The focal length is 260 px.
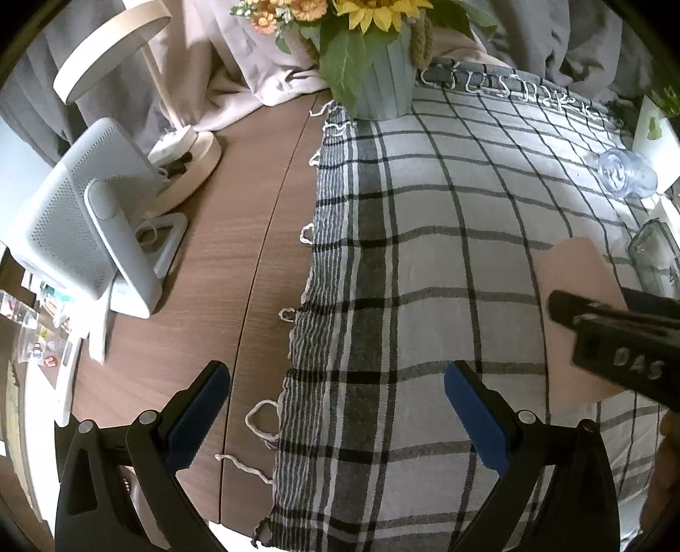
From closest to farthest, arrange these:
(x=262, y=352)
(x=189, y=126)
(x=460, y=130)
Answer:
(x=262, y=352)
(x=460, y=130)
(x=189, y=126)

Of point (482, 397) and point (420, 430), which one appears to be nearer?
point (482, 397)

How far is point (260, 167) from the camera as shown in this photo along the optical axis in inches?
11.79

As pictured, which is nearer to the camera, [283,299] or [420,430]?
[420,430]

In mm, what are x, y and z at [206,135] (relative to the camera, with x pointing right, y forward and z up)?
(-210, 329, 246)

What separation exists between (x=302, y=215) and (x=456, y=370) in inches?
7.75

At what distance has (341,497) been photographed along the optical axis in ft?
0.434

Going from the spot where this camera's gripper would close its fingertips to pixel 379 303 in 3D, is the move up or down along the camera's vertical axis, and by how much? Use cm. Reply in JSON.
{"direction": "up", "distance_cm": 2.4}

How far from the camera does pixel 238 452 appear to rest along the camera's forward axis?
16.0 centimetres

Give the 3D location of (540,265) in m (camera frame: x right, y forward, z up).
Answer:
(0.170, 0.168, 0.019)

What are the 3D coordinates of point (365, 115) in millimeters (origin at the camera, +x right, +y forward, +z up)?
(38, 293, 232)

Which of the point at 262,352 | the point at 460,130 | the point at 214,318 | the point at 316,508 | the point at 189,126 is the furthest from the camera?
the point at 189,126

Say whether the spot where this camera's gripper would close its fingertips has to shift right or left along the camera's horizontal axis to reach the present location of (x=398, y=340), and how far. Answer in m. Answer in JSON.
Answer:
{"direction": "right", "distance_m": 0.042}

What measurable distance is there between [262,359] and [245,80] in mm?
467

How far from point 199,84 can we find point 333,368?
55.3cm

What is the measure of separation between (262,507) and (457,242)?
257mm

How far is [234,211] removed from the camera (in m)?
0.271

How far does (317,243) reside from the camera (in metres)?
0.220

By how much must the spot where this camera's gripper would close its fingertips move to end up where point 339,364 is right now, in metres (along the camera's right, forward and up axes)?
(0.002, 0.042, -0.017)

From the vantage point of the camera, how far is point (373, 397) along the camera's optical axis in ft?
0.520

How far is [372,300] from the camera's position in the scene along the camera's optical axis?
187 mm

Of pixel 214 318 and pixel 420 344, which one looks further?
pixel 214 318

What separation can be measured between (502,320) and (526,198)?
0.136m

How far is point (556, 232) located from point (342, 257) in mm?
205

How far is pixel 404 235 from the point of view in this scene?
0.671 ft

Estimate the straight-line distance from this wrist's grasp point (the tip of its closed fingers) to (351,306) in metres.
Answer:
0.062

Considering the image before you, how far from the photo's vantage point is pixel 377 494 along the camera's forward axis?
0.423 ft
